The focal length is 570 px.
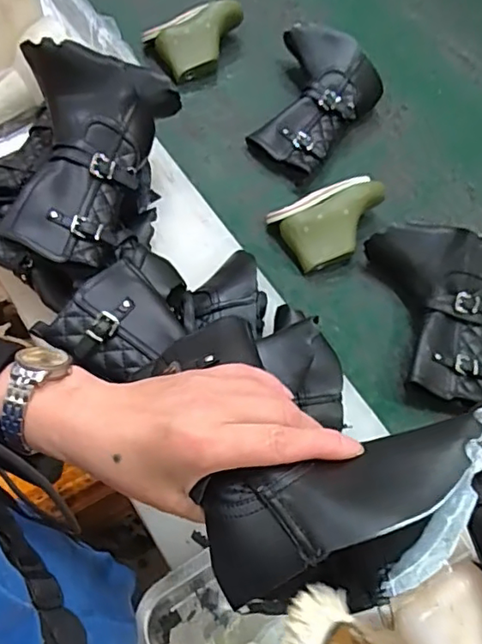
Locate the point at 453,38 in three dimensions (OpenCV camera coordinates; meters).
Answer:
(0.290, -0.394, 0.935)

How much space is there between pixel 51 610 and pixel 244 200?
21.56 inches

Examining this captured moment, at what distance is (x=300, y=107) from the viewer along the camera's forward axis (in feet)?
2.582

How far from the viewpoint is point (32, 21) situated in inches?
26.54

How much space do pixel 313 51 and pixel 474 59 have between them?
0.259 m

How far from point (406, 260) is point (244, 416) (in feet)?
1.443

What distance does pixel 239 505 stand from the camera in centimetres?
27.2

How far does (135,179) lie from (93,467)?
34.1 cm

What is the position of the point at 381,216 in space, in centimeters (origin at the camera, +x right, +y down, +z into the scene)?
(16.1, -11.9, 75.7)

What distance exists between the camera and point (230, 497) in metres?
0.277

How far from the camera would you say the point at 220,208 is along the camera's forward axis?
72.4cm

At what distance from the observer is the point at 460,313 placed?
654 millimetres

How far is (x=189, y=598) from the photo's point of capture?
45.7 centimetres

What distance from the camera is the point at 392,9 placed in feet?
3.067

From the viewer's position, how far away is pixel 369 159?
790mm

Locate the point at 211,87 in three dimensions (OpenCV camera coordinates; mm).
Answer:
(-52, -309, 825)

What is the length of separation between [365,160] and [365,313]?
219mm

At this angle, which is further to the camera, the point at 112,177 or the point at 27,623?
the point at 112,177
